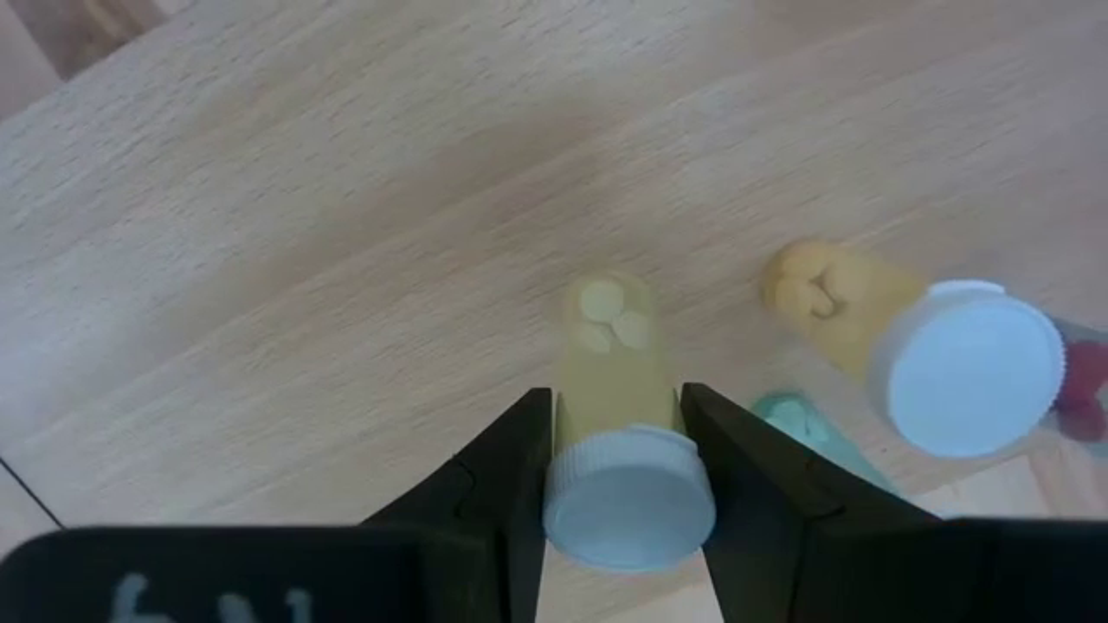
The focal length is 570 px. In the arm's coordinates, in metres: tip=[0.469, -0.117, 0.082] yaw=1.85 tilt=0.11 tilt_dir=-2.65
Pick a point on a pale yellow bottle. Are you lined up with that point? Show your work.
Pale yellow bottle: at (618, 450)
Where the gripper would land: (617, 407)
Error right in the picture: about -0.002 m
Error up in the picture: about 0.006 m, after correcting for the viewing angle (in raw pixels, the point is below the landing spot)
Picture right, in the arm's axes = (cos(yaw), sin(yaw)) = (cos(1.85), sin(1.85)) = (-0.276, 0.961)
Picture up, in the arm's axes = (-sin(yaw), cos(yaw)) = (-0.961, -0.276)
Move = error right * picture right + error up * picture up = -0.002 * (-0.276, 0.961) + 0.006 * (-0.961, -0.276) = (-0.005, -0.004) m
Target = tip + move = (0.469, -0.117) + (-0.005, -0.004) = (0.464, -0.121) m
Length of the move = sqrt((-0.005)^2 + (-0.004)^2) = 0.006 m
Lined up (within 0.02 m)? 0.006 < 0.02, so yes
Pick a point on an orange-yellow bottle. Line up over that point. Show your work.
Orange-yellow bottle: at (901, 338)
Where the gripper would land: (617, 407)
Error right in the picture: about 0.042 m
Error up in the picture: about 0.019 m
Picture right, in the arm's axes = (cos(yaw), sin(yaw)) = (cos(1.85), sin(1.85)) = (-0.276, 0.961)
Picture up, in the arm's axes = (-sin(yaw), cos(yaw)) = (-0.961, -0.276)
Move = error right * picture right + error up * picture up = 0.042 * (-0.276, 0.961) + 0.019 * (-0.961, -0.276) = (-0.030, 0.035) m
Target = tip + move = (0.469, -0.117) + (-0.030, 0.035) = (0.439, -0.082) m
Length of the move = sqrt((-0.030)^2 + 0.035^2) = 0.046 m
Lined up before the move (within 0.02 m)? 0.046 >= 0.02, so no
